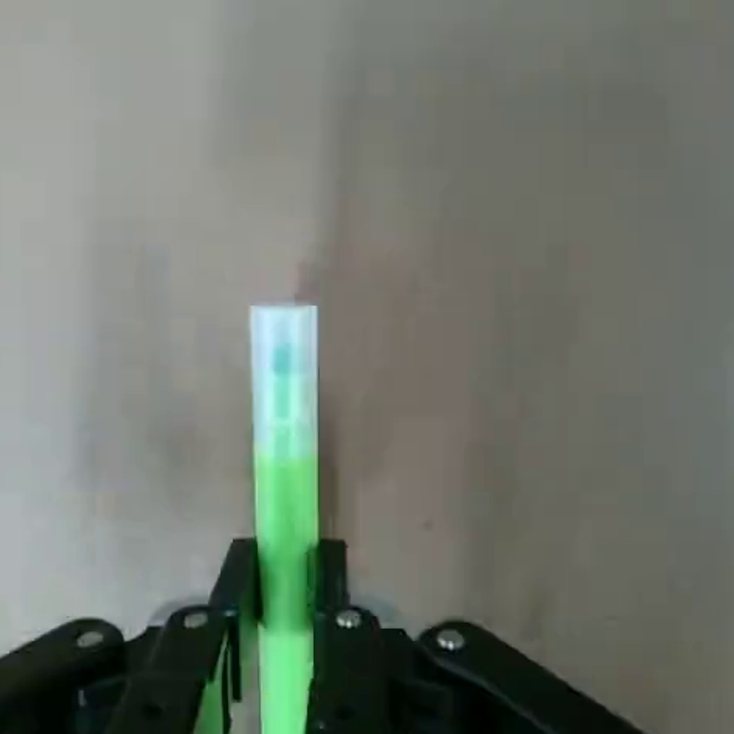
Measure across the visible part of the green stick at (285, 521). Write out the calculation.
Real size ≈ 1.6 cm
Edges: (255, 522), (318, 521)
Apparent size = √((318 - 255)² + (522 - 521)²) = 63 px
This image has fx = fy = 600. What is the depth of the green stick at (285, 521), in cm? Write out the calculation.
Depth = focal length · real size / apparent size = 600 · 1.6 / 63 = 15.2 cm
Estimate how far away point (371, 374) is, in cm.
19.1
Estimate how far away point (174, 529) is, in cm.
19.9
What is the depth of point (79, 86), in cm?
17.7
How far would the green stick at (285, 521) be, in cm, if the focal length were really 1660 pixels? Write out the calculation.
Depth = focal length · real size / apparent size = 1660 · 1.6 / 63 = 42.2 cm
